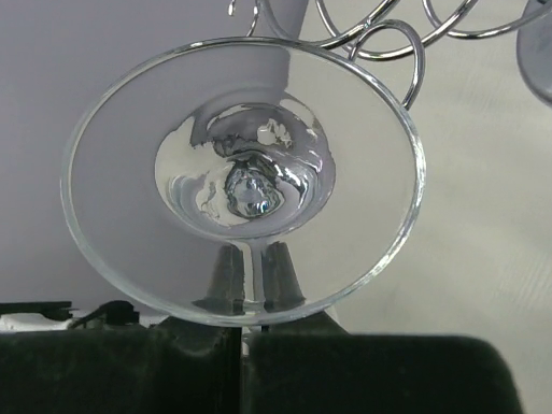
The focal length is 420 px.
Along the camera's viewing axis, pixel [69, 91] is 72 cm out.
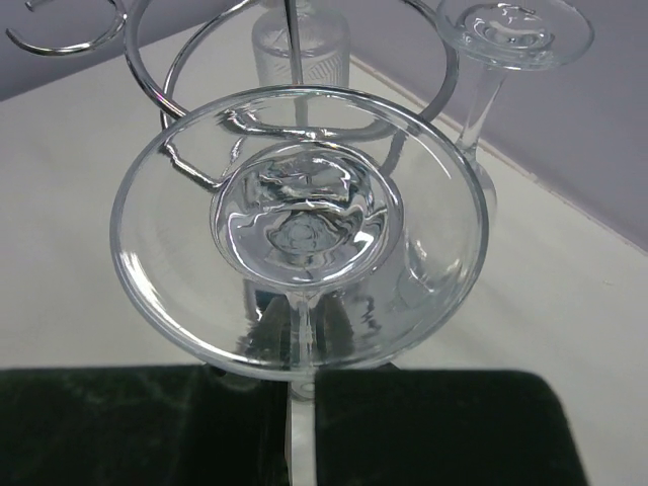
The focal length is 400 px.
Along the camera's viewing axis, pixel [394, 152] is 15 cm out.
